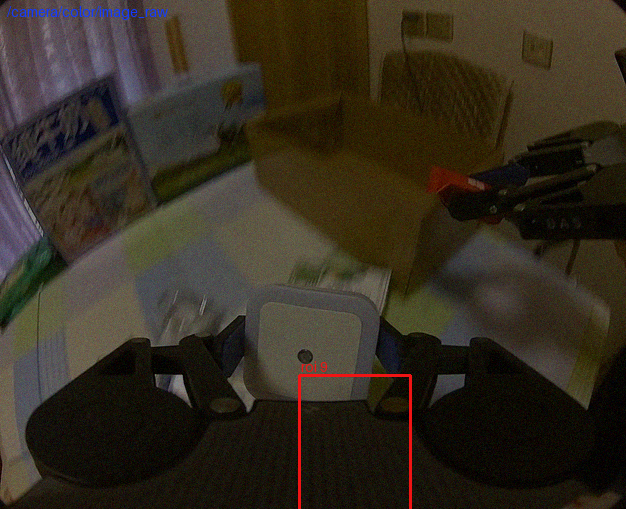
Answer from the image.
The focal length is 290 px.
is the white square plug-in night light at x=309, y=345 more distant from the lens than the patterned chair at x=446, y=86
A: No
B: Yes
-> A
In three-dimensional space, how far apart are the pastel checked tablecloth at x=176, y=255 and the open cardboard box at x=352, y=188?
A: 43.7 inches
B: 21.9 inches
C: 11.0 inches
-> C
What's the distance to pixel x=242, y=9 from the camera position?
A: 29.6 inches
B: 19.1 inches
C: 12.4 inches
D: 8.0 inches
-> B
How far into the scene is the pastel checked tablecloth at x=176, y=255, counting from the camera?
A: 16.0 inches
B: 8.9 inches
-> A
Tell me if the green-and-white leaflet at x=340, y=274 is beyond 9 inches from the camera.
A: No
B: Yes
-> B
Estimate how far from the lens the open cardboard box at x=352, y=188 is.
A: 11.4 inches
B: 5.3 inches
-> A
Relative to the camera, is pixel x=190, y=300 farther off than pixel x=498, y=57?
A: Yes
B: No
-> B
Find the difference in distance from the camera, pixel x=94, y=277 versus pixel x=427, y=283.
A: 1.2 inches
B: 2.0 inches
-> B
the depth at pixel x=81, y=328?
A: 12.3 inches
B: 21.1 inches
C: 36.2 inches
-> A
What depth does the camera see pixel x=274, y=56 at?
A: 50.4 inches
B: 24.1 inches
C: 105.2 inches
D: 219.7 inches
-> B
